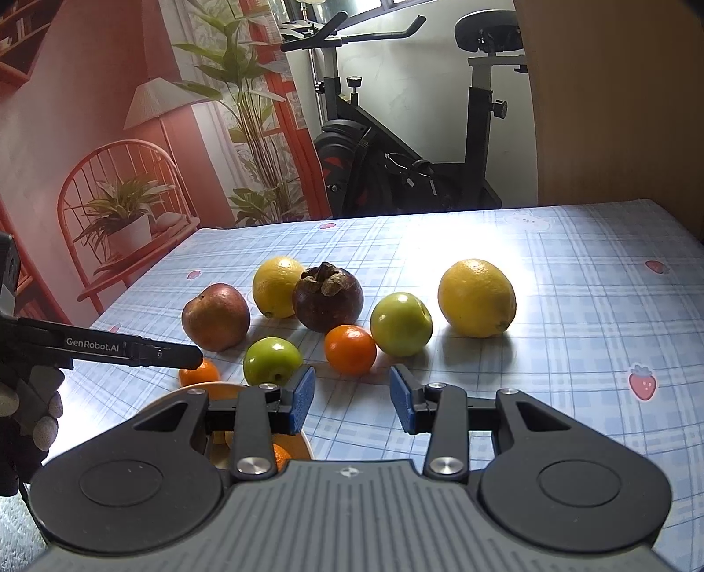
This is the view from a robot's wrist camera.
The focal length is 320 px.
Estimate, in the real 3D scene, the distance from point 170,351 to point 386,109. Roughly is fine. ~1.34 metres.
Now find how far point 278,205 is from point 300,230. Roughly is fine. ~0.66 metres.
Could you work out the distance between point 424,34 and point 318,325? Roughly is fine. ~1.20 metres.
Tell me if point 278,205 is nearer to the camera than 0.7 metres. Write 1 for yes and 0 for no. 0
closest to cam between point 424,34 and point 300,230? Point 300,230.
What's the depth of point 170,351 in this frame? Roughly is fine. ~0.21 metres.
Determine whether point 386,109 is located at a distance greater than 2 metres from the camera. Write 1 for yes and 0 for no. 0
